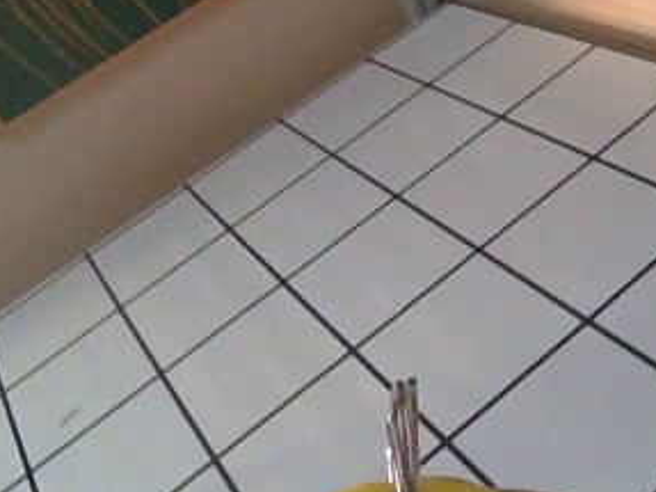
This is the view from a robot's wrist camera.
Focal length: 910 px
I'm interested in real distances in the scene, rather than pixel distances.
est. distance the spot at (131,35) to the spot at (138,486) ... 40.2 centimeters.
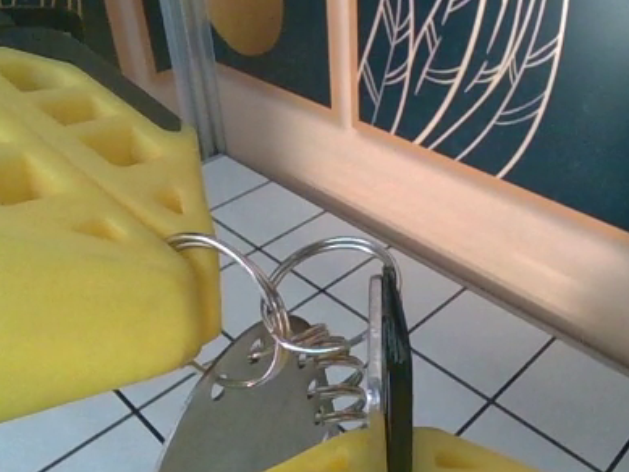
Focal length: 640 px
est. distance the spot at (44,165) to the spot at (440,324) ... 51.5 centimeters.
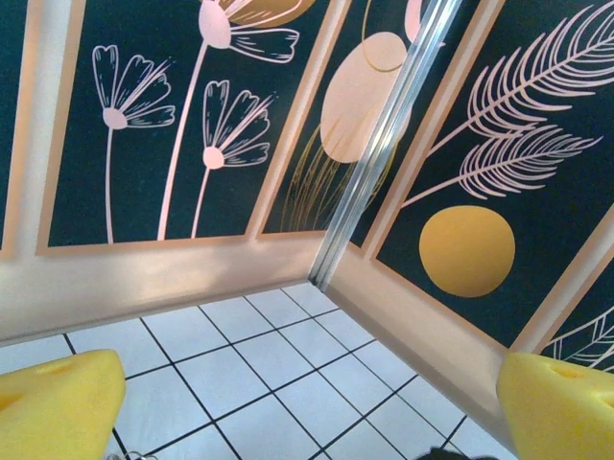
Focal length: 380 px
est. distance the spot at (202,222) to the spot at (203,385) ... 24.0 centimeters.
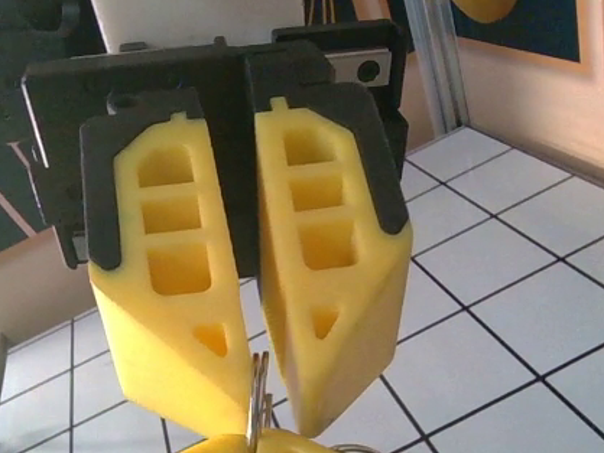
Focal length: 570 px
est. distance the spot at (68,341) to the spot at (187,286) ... 67.4 centimeters.
